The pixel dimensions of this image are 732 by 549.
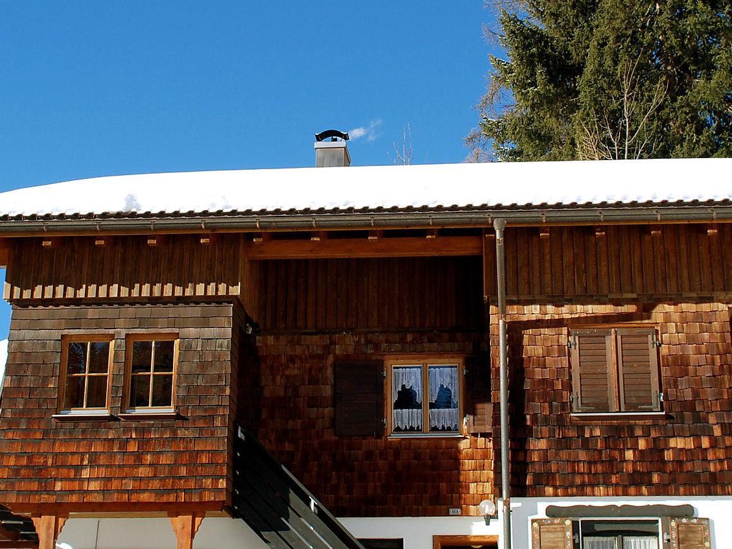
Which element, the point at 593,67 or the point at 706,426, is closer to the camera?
the point at 706,426

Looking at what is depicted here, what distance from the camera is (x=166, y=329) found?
15151mm

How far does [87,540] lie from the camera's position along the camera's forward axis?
1561 centimetres

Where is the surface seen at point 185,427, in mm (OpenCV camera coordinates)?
(-2280, 1923, 14672)

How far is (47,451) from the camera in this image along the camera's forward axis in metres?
14.8

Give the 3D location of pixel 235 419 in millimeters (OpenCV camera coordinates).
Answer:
(-1708, 1888, 15184)

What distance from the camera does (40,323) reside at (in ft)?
50.3

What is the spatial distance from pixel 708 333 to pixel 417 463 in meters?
4.21

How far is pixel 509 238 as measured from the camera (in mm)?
15503

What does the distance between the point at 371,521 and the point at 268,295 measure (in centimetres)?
353

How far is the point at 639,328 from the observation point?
15279 mm

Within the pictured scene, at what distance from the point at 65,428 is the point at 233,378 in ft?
7.27

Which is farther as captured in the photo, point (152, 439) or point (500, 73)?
point (500, 73)

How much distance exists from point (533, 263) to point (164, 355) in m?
5.03

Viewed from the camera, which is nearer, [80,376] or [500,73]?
[80,376]

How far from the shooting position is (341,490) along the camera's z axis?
626 inches

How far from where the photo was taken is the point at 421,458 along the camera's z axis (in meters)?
15.9

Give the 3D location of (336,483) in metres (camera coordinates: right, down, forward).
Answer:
(-0.41, 2.85, 15.95)

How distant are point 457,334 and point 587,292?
6.78 feet

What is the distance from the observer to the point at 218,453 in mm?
14533

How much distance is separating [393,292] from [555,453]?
11.1 feet
